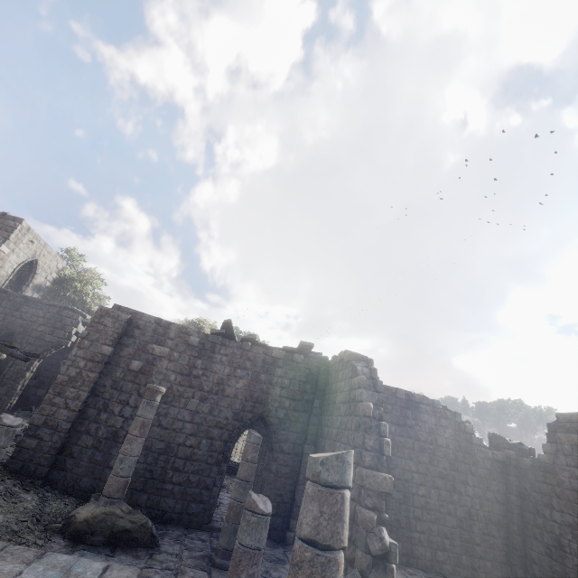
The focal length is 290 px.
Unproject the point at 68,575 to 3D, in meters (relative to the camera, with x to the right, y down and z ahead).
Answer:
(-4.06, 5.27, 5.32)

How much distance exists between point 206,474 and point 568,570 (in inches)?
536

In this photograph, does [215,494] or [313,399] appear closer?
[215,494]

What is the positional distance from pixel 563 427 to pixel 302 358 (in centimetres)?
1112

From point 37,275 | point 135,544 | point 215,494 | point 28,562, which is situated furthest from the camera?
point 37,275

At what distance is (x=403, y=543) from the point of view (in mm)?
11523

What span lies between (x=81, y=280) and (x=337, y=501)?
90.5 feet

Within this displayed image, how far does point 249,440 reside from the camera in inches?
361

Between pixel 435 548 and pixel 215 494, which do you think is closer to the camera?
pixel 215 494

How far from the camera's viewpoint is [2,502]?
25.1 ft

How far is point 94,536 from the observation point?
24.3 ft

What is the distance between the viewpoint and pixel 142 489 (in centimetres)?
1042

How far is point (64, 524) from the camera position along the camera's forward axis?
8055 mm

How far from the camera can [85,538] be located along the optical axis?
734cm

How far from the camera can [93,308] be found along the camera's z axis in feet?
86.8

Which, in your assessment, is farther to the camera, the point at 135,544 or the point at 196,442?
the point at 196,442

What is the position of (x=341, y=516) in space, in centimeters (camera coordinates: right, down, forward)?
(53, 228, 290)

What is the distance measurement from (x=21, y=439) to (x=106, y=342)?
3.95m

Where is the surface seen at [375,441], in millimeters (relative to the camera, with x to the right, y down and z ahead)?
(2382, 4202, 7980)

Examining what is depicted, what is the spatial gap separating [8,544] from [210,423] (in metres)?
6.45

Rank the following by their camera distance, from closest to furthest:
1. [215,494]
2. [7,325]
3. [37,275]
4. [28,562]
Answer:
[28,562]
[215,494]
[7,325]
[37,275]

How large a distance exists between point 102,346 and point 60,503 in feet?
16.8

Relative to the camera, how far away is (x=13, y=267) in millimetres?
19484
